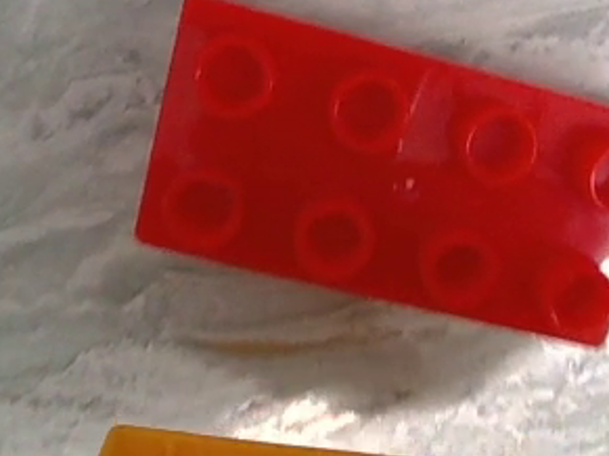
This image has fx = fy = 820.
### What's the z-distance of the loose red eight-stud brick at pixel <402, 168> from the camera?
10 centimetres or so.

### Need depth of point <262, 74> from the camera.
Roughly 10 centimetres.

### the depth at point <365, 78>?
10 centimetres, roughly.

